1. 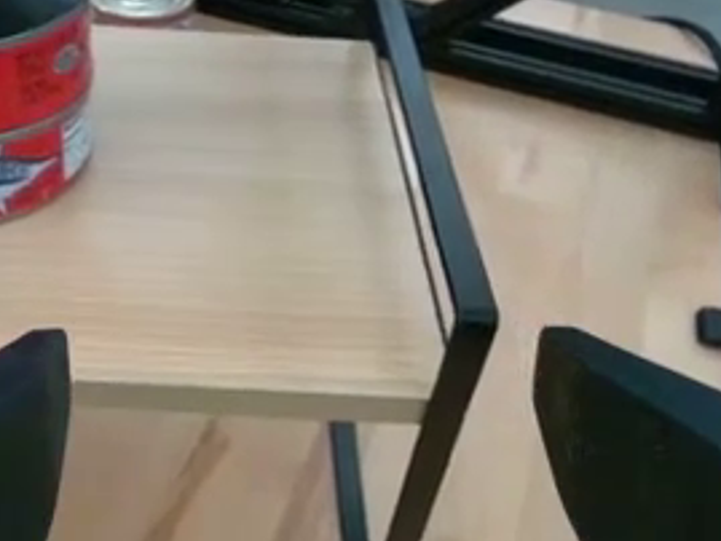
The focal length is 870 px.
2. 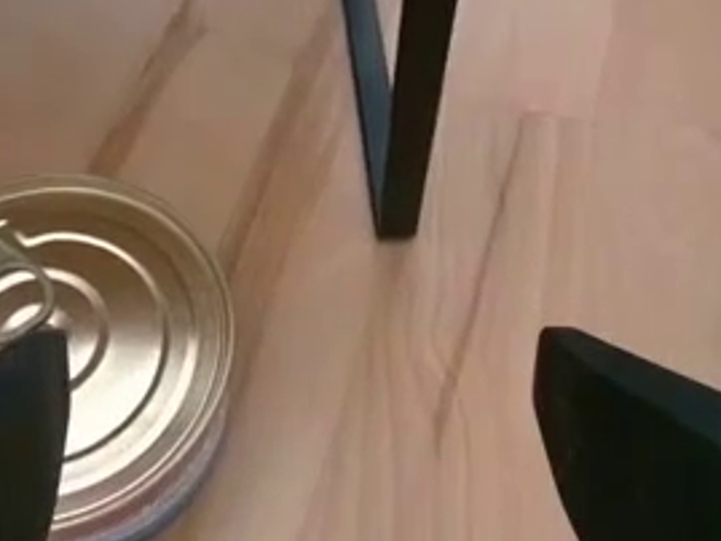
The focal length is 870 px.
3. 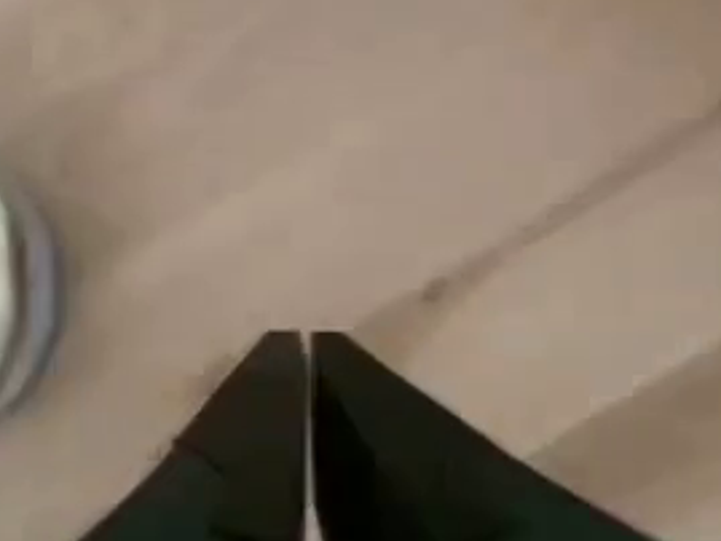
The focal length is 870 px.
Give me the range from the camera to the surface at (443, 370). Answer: Roughly 23.3cm.
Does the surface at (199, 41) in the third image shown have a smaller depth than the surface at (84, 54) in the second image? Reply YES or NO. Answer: YES.
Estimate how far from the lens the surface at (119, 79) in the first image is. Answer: Roughly 33.2cm.
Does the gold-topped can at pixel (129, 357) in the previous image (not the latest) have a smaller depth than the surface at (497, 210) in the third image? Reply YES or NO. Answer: YES.
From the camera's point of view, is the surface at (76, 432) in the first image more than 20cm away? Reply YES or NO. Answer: YES.
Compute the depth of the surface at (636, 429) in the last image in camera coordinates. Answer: Roughly 22.9cm.
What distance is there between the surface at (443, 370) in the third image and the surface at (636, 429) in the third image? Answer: Roughly 4.8cm.
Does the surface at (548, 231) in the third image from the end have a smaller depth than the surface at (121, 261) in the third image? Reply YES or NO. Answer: NO.
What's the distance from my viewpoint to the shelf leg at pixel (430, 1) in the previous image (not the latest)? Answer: Roughly 17.8cm.
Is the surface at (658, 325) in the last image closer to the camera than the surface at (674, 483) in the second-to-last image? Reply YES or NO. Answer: NO.
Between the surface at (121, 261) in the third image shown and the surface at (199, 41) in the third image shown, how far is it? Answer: Roughly 6.6cm.
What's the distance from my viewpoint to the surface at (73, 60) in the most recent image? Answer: Roughly 24.1cm.
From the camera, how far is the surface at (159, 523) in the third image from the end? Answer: Roughly 35.8cm.
